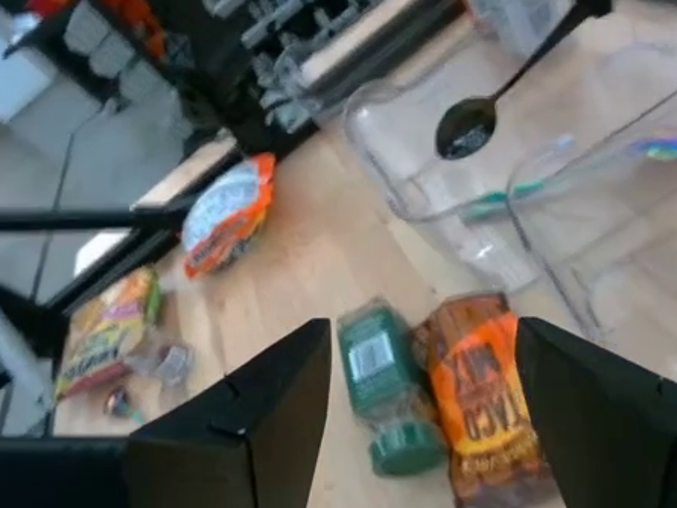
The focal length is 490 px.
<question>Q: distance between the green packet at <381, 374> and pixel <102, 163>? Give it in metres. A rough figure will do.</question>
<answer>~3.81 m.</answer>
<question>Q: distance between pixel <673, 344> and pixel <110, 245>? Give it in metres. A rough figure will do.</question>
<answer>~0.66 m.</answer>
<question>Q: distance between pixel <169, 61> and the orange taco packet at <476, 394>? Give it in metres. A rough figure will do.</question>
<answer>~0.44 m.</answer>
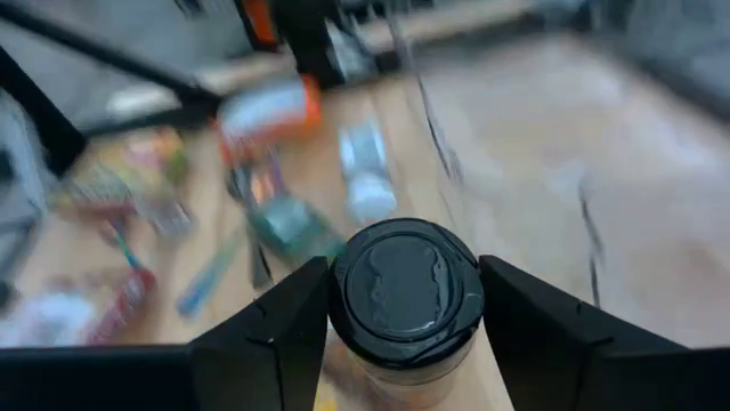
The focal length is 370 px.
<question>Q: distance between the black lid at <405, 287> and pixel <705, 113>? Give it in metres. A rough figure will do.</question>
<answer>~0.42 m.</answer>
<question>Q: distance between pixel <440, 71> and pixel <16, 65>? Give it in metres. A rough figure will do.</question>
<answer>~0.53 m.</answer>
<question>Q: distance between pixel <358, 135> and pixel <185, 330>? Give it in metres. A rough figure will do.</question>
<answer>~0.23 m.</answer>
